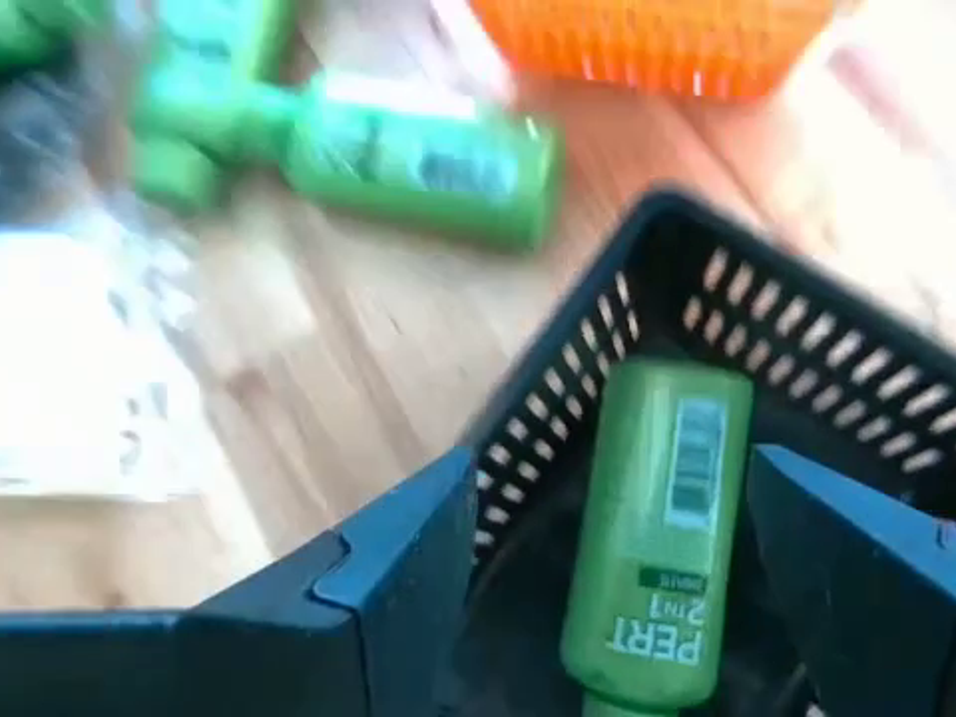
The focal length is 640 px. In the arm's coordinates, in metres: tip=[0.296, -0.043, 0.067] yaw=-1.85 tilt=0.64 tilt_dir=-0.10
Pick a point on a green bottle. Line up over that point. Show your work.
Green bottle: at (654, 538)
Spot straight below the gripper: (632, 483)
Gap right in the image ≈ 0.005 m
Gap up in the image ≈ -0.012 m
Image right, in the arm's axes = (cos(yaw), sin(yaw)) = (cos(-1.85), sin(-1.85)) = (-0.276, -0.961)
Image up, in the arm's axes = (-sin(yaw), cos(yaw)) = (0.961, -0.276)
Move = gap right * image right + gap up * image up = 0.005 * (-0.276, -0.961) + (-0.012) * (0.961, -0.276) = (-0.013, -0.001) m
New position = tip + move = (0.296, -0.043) + (-0.013, -0.001) = (0.283, -0.044) m
Distance to move = sqrt((-0.013)^2 + (-0.001)^2) = 0.013 m
Already lined up (within 0.02 m)? 0.013 < 0.02, so yes
